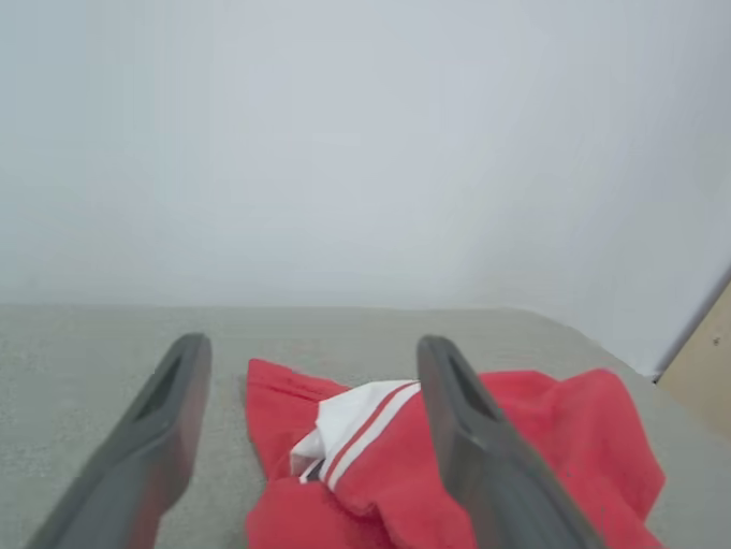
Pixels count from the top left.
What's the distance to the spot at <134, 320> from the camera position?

~0.376m.

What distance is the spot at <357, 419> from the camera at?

~0.248m.

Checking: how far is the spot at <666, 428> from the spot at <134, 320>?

~0.500m.

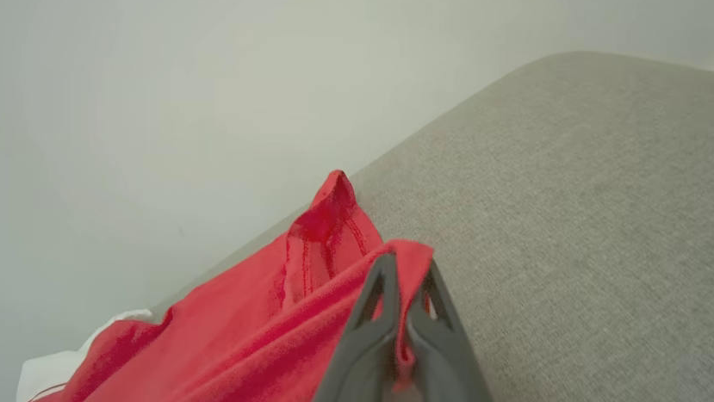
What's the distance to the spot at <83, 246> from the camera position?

~0.595m.

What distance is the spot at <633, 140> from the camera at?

~0.245m.

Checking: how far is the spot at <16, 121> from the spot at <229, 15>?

~0.270m.

